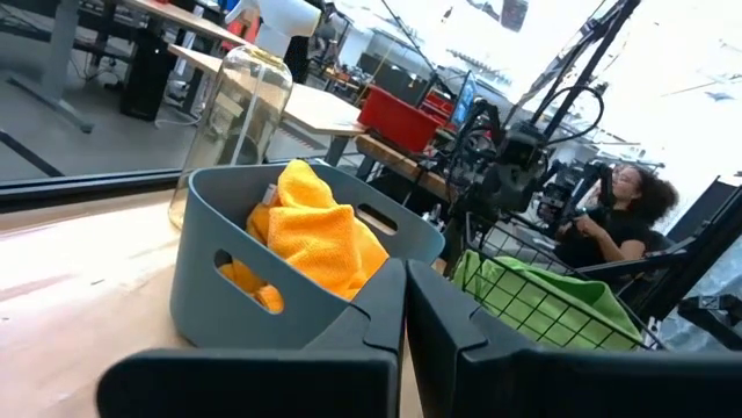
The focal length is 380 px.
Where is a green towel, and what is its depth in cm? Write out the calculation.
Position in the image: (529, 308)
Edges: (454, 280), (636, 329)
Apparent size = sqrt((636 - 454)**2 + (329 - 280)**2) = 188 px
True size ~ 24.6 cm
Distance from the camera = focal length * true size / apparent size = 380 * 24.6 / 188 = 49.7 cm
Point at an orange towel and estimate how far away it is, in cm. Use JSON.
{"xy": [310, 230], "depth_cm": 31.0}
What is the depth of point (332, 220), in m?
0.313
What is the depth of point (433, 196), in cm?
236.8
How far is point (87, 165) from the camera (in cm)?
216.6
